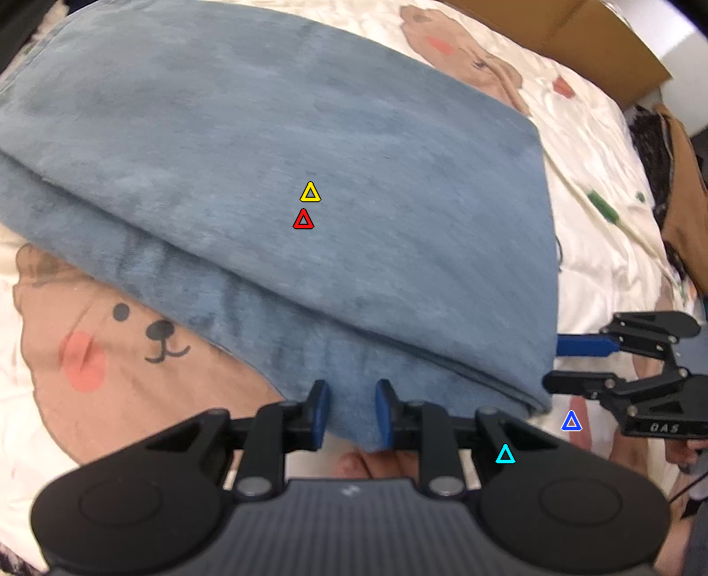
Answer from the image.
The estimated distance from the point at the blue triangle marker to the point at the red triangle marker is 26.1 cm.
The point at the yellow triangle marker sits 19.4 cm from the camera.
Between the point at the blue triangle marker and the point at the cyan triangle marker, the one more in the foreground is the point at the cyan triangle marker.
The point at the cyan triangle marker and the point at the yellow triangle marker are 17.8 cm apart.
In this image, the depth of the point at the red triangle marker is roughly 18.5 cm.
